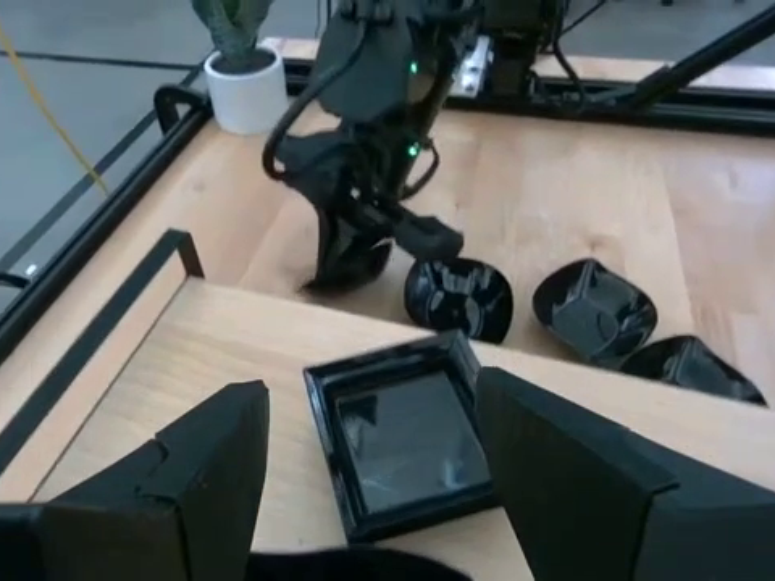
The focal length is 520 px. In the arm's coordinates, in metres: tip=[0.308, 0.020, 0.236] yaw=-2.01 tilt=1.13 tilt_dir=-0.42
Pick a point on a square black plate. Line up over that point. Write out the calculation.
Square black plate: pixel (391, 394)
Spot straight below the gripper: (360, 526)
Error right in the picture ≈ 0.014 m
Error up in the picture ≈ 0.048 m
Picture right, in the arm's axes = (cos(yaw), sin(yaw)) = (cos(-2.01), sin(-2.01)) = (-0.425, -0.905)
Picture up, in the arm's axes = (-sin(yaw), cos(yaw)) = (0.905, -0.425)
Move = error right × picture right + error up × picture up = 0.014 × (-0.425, -0.905) + 0.048 × (0.905, -0.425) = (0.037, -0.033) m
New position = tip + move = (0.308, 0.020) + (0.037, -0.033) = (0.345, -0.013) m
Distance to move = √(0.037² + (-0.033)²) = 0.050 m
Already lined up (within 0.02 m)? 0.050 ≥ 0.02, so no
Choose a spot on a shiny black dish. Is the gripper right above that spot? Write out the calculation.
Shiny black dish: pixel (596, 312)
Spot straight below the gripper: (360, 526)
Error right in the picture ≈ 0.192 m
Error up in the picture ≈ 0.206 m
Picture right, in the arm's axes = (cos(yaw), sin(yaw)) = (cos(-2.01), sin(-2.01)) = (-0.425, -0.905)
Picture up, in the arm's axes = (-sin(yaw), cos(yaw)) = (0.905, -0.425)
Move = error right × picture right + error up × picture up = 0.192 × (-0.425, -0.905) + 0.206 × (0.905, -0.425) = (0.105, -0.261) m
New position = tip + move = (0.308, 0.020) + (0.105, -0.261) = (0.413, -0.241) m
Distance to move = √(0.105² + (-0.261)²) = 0.281 m
Lined up (within 0.02 m)? 0.281 ≥ 0.02, so no
